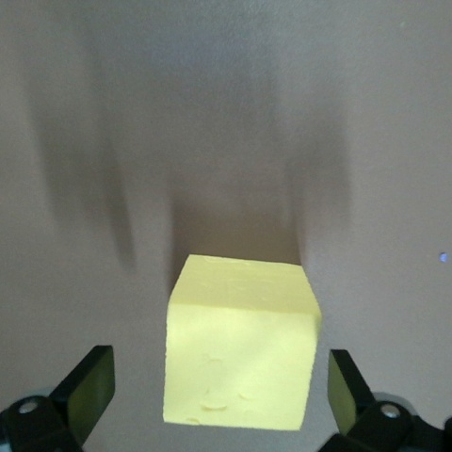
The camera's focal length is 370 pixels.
Tell me how far into the scene the yellow block sits, measured from the camera. Answer in a sentence.
The yellow block has a depth from the camera of 5.8 in.
Hey, how wide's the yellow block? Answer in a sentence.
Edge to edge, the yellow block spans 2.4 in.
